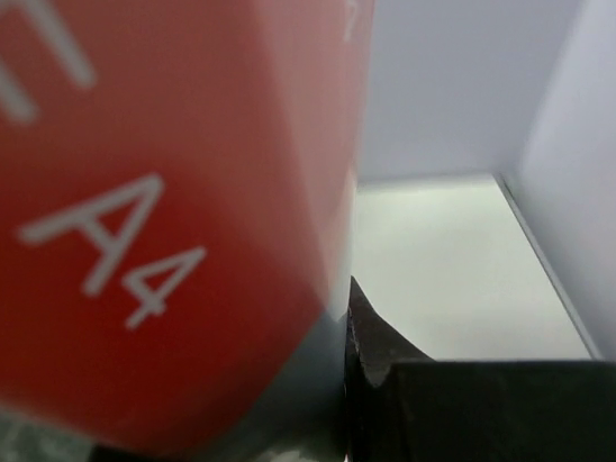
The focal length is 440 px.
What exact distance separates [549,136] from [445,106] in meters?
0.149

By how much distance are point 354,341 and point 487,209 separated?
0.600 meters

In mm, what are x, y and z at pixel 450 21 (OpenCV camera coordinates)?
(176, -259, 532)

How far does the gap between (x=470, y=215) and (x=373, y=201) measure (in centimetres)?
14.1

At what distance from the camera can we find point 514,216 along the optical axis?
62.1 centimetres

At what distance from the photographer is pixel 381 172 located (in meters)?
0.690

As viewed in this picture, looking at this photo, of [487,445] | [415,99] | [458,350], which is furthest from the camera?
[415,99]

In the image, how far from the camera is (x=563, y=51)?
21.30 inches

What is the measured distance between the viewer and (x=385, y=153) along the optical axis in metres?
0.684

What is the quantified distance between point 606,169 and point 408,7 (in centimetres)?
30.1

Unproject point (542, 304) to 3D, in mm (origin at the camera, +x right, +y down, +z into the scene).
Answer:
(289, 90, 524)

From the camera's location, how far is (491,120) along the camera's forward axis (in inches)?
25.62

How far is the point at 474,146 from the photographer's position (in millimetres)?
686

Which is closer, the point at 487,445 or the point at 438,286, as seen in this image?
the point at 487,445

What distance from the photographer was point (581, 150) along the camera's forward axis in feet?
1.726

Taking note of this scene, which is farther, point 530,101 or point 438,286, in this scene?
point 530,101

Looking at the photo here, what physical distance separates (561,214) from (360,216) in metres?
0.276

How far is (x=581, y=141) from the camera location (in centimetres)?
52.5

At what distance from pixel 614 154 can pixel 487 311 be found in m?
0.231

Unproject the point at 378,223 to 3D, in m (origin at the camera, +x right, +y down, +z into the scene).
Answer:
(0.100, -0.011, 0.619)

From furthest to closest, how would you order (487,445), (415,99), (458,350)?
(415,99), (458,350), (487,445)

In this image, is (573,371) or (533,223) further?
(533,223)

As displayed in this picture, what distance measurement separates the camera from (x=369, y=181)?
26.61 inches
